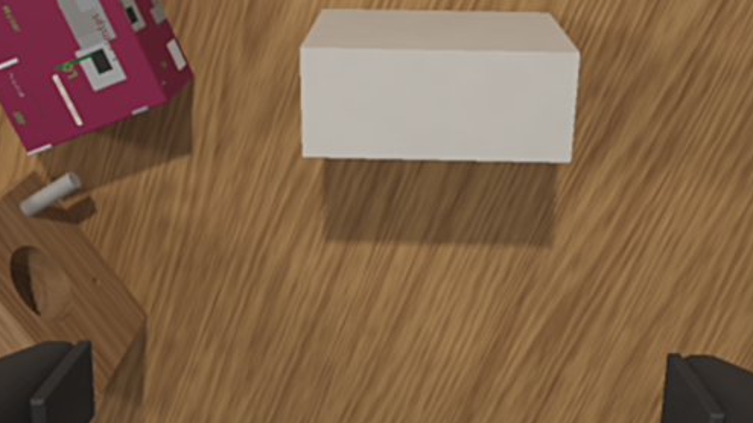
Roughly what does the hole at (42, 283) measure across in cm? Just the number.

4

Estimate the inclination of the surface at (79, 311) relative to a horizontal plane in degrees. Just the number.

90

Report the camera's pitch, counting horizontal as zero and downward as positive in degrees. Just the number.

67

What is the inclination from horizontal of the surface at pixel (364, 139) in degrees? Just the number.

0

